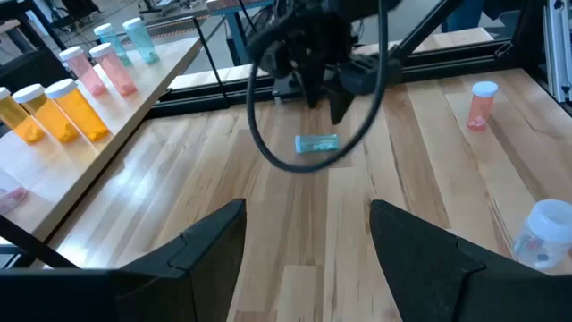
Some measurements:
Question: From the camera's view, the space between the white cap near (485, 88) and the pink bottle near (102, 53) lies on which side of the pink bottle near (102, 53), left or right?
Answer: right

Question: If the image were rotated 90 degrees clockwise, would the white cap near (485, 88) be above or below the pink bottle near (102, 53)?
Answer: below

